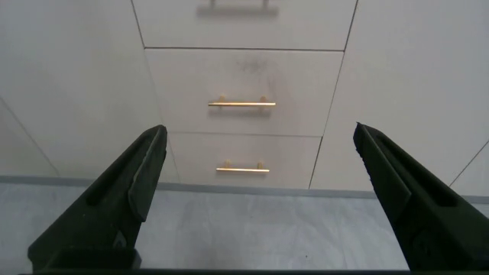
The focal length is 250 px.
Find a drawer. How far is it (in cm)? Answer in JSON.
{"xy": [287, 24], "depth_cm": 48.9}
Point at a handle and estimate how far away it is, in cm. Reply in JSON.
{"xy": [219, 103], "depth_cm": 61.6}
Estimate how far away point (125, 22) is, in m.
0.492
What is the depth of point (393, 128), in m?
0.666
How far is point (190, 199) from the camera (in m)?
0.851
